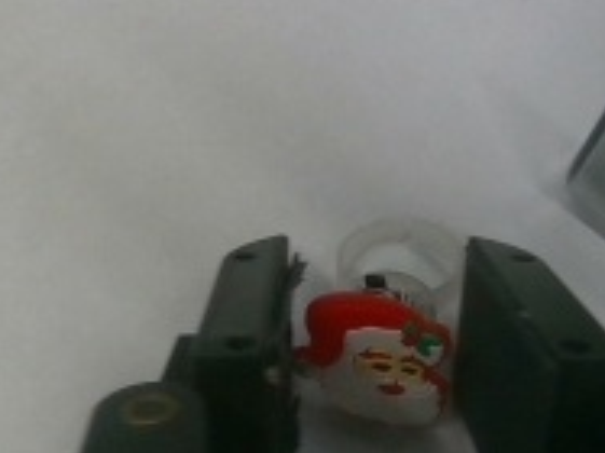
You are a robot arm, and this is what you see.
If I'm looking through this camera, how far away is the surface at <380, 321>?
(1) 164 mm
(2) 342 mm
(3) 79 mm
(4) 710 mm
3
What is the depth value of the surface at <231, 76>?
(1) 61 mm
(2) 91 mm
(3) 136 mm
3
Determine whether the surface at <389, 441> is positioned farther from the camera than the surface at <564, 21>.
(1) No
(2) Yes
1
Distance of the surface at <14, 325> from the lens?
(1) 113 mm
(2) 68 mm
1
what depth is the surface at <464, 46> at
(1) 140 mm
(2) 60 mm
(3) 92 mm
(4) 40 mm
1
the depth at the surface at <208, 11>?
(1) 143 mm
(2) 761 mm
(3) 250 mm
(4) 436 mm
1
